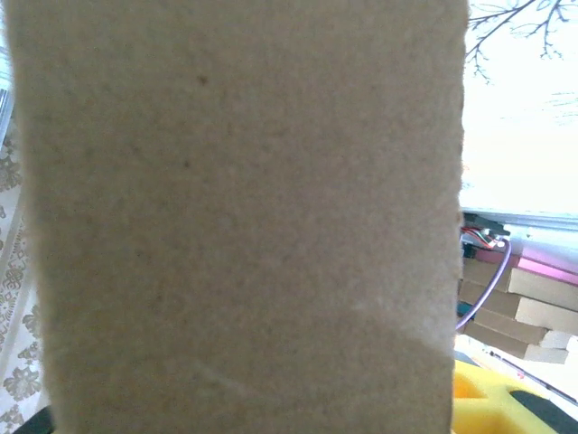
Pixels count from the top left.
**distance from camera to the spot at pixel 156,108? Round it.**
5 cm.

**distance from camera to the spot at pixel 308,217? Round it.**
5 cm.

**distance from camera to the spot at pixel 558,209? Round it.**
27 cm.

**distance from camera to the spot at pixel 131,40? Round it.**
5 cm.

**distance from camera to the spot at pixel 556,75? Round it.**
10 cm.

**distance from camera to the spot at pixel 562,221? Round it.**
30 cm.

**What distance is there between the spot at pixel 558,209 and the spot at pixel 308,217? Round it.**
29 cm.

**Work out how far the spot at pixel 506,242 is from the camera's viewpoint. Round it.**
51 cm.

